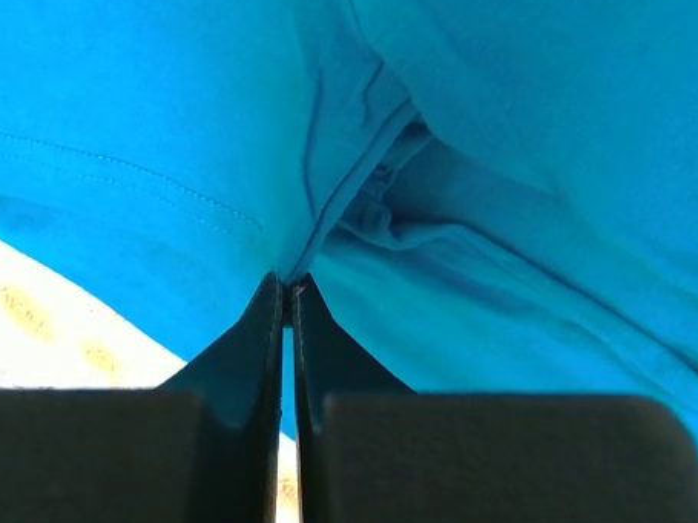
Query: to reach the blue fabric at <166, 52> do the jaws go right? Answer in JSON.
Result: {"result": false}
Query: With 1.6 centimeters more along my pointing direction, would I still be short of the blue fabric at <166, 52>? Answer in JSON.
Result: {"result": true}
